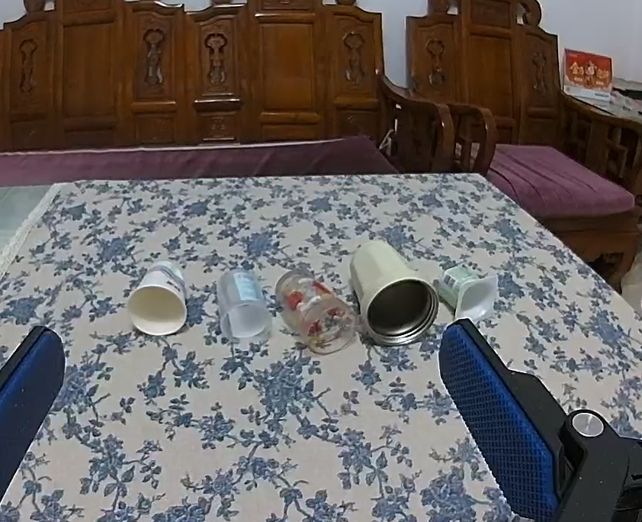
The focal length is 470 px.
Input: the carved wooden sofa @ column 132, row 103 or the floral tablecloth @ column 254, row 425 nearer to camera
Options: the carved wooden sofa | the floral tablecloth
Output: the floral tablecloth
Input: the small white-green cup @ column 470, row 291 or the spot at pixel column 350, row 154 nearer to camera
Options: the small white-green cup @ column 470, row 291 | the spot at pixel column 350, row 154
Output: the small white-green cup @ column 470, row 291
Input: the white paper cup @ column 158, row 307 or the spot at pixel column 233, row 515 nearer to camera
Options: the white paper cup @ column 158, row 307 | the spot at pixel column 233, row 515
Output: the spot at pixel column 233, row 515
Input: the spot at pixel column 437, row 75 or the tall cream tumbler @ column 390, row 293 nearer to camera
Options: the tall cream tumbler @ column 390, row 293 | the spot at pixel column 437, row 75
Output: the tall cream tumbler @ column 390, row 293
Input: the spot at pixel column 633, row 235 or the spot at pixel column 496, row 223 nearer to camera
Options: the spot at pixel column 633, row 235 | the spot at pixel column 496, row 223
Output: the spot at pixel column 496, row 223
